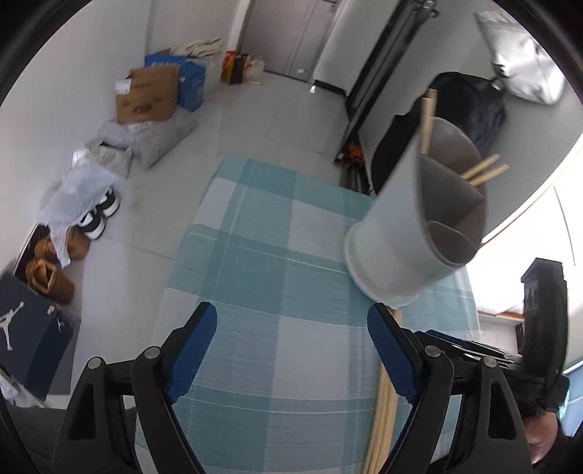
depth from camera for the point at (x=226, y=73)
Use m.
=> 1.295 meters
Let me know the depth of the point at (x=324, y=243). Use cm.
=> 25.5 centimeters
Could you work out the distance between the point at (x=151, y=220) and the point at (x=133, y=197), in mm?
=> 136 millimeters
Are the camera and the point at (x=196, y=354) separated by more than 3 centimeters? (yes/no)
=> yes
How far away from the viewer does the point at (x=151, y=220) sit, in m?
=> 0.644 meters
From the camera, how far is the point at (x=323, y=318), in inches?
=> 8.1 inches
